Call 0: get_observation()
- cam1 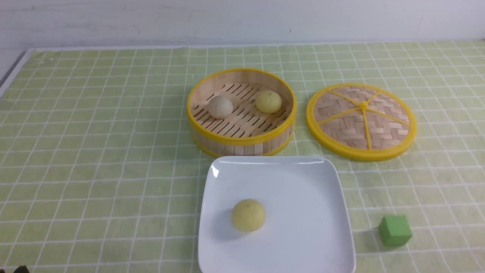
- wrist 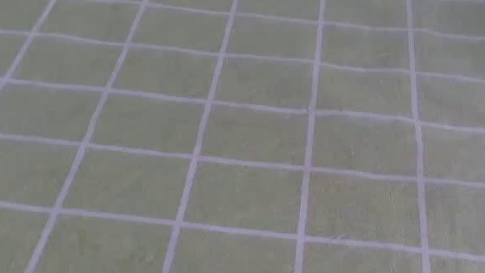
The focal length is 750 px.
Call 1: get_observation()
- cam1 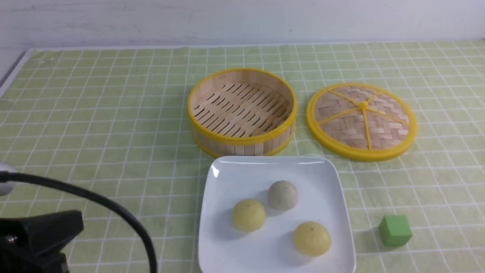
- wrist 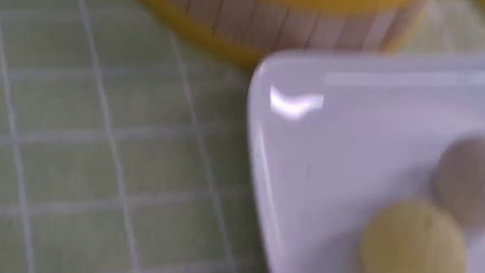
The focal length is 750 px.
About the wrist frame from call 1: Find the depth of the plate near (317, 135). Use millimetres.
435
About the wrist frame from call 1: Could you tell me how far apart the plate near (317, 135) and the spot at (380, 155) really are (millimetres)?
40
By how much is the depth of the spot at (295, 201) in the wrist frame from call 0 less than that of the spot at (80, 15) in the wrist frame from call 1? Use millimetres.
139
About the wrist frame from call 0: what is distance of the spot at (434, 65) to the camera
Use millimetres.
387
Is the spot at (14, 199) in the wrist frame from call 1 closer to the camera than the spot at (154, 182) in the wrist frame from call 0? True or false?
False
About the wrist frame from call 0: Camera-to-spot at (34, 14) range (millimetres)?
410
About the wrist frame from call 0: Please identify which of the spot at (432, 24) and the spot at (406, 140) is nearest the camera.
spot at (406, 140)
